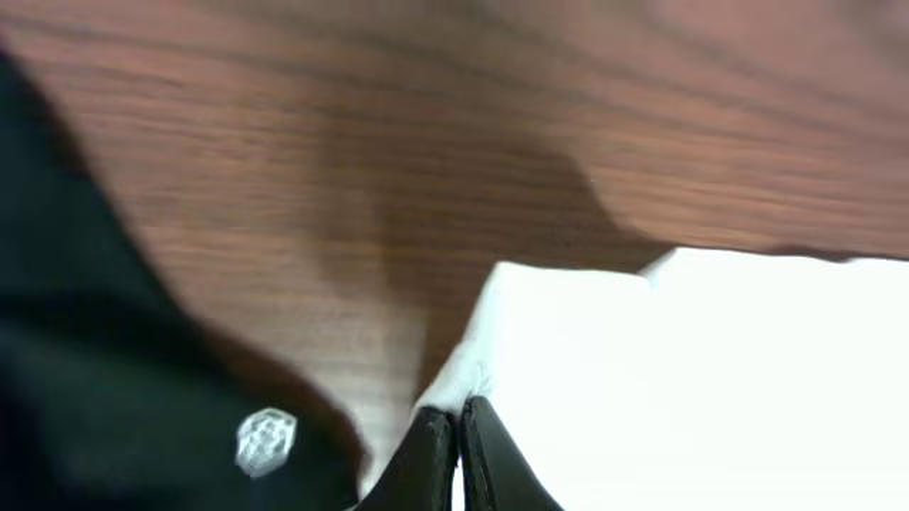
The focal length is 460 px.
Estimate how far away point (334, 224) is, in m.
0.164
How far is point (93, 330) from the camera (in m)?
0.141
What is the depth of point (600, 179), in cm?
17.5
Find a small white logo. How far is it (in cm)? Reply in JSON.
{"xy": [266, 432], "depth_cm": 14.8}
